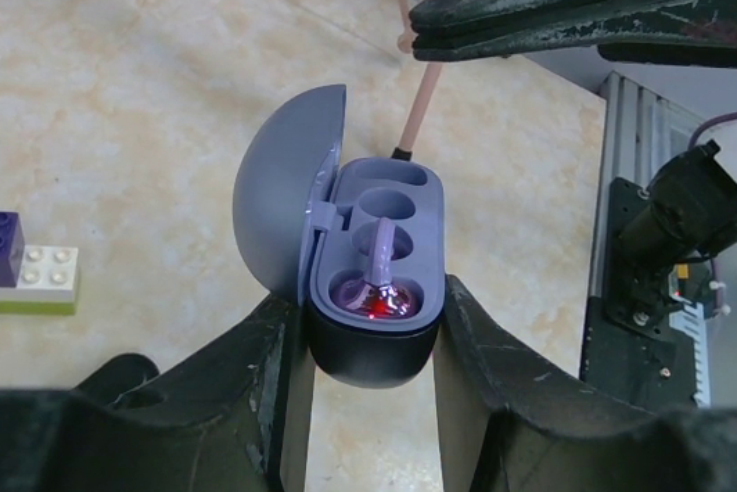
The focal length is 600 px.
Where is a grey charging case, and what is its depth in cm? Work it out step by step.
Position in the image: (311, 205)
Edges: (267, 119), (433, 346)
Apparent span = √((433 - 267)² + (346 - 119)²) = 281 px
True span ≈ 5.9 cm
Distance from the camera = focal length × true span / apparent span = 600 × 5.9 / 281 = 12.6 cm
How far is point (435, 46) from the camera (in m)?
0.125
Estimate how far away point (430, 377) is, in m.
0.473
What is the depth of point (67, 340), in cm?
40.0
